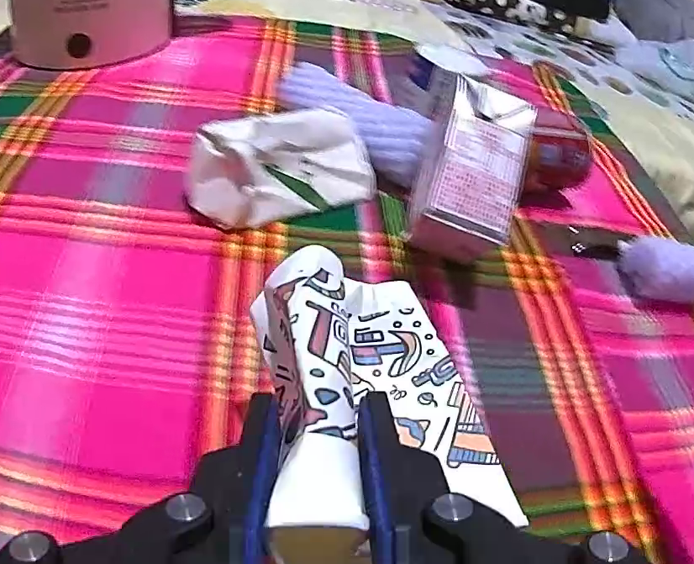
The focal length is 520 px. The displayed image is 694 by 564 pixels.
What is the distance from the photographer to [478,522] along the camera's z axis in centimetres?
7.4

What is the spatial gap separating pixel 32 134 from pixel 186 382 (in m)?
0.193

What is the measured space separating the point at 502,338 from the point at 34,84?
1.113 ft

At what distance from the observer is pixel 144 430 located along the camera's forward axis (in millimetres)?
155

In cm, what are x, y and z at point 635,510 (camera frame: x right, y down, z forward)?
(11.3, 8.8, 16.4)

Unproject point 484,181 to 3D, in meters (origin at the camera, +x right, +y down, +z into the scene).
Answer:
(0.056, -0.040, 0.202)

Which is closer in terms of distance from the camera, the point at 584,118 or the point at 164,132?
the point at 164,132

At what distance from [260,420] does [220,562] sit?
0.037m

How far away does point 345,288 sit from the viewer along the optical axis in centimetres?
14.2

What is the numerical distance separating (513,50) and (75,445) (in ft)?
2.925

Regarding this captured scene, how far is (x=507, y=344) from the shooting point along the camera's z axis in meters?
0.214

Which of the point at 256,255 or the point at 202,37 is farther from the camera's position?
the point at 202,37

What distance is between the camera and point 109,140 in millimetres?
262

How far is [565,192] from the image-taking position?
1.046 feet

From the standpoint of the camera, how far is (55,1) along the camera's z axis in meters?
0.282

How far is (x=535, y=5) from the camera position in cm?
98.5

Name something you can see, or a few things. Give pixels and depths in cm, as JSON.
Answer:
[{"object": "paper cup", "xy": [316, 410], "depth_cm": 10.2}]

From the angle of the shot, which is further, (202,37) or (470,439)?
(202,37)
